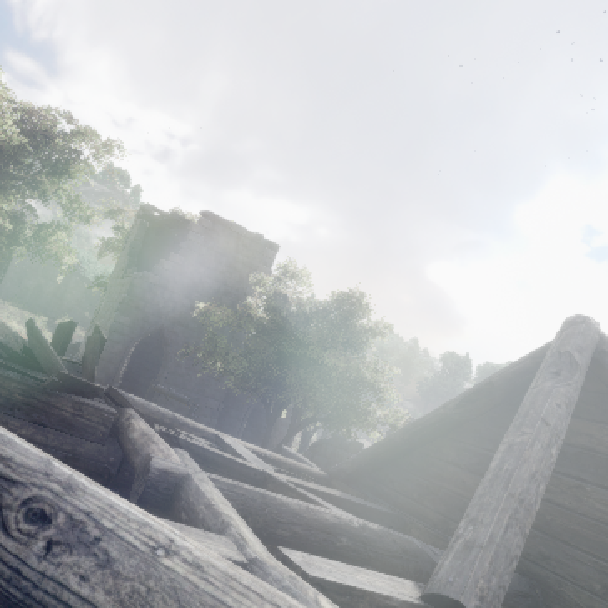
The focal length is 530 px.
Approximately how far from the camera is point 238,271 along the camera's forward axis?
982 inches

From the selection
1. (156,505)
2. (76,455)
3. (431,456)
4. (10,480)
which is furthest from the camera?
(431,456)

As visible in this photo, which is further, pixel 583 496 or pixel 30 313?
pixel 30 313

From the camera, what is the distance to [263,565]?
304 centimetres

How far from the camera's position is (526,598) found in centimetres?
634

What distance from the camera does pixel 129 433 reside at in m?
6.15

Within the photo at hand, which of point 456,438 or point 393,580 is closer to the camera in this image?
point 393,580

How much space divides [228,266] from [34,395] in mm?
18825

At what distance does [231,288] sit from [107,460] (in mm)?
18509

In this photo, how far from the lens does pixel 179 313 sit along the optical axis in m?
23.6

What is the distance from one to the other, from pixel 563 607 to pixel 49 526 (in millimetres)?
6389

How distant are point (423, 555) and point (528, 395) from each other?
6.37ft

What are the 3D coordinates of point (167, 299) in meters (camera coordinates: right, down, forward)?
(-6.08, -0.22, 23.29)

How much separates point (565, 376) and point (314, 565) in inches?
146

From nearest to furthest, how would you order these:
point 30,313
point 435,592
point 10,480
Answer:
point 10,480 < point 435,592 < point 30,313

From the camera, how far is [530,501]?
14.4 feet

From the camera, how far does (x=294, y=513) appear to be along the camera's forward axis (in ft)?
16.8

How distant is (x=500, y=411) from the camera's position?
7975 millimetres

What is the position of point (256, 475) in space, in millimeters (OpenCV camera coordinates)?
(-667, 2271, 7315)

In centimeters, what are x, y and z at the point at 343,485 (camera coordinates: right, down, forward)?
(66, 324, 998)

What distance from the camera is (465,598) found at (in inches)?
141

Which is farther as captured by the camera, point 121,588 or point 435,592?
point 435,592

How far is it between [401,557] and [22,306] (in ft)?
171
